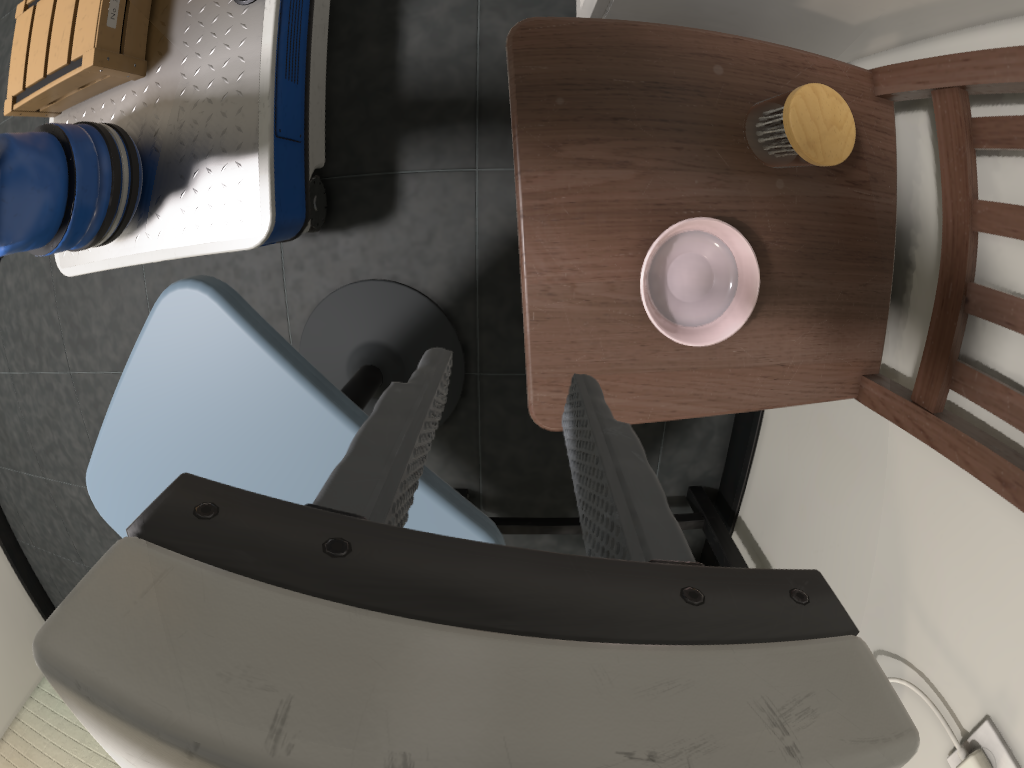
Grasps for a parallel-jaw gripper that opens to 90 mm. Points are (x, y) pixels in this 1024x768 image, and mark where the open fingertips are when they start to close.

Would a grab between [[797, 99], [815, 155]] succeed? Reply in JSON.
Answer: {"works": false, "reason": "too_narrow"}

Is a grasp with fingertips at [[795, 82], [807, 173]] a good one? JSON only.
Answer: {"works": true}

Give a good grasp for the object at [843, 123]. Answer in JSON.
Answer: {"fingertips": [[790, 80], [818, 175]]}

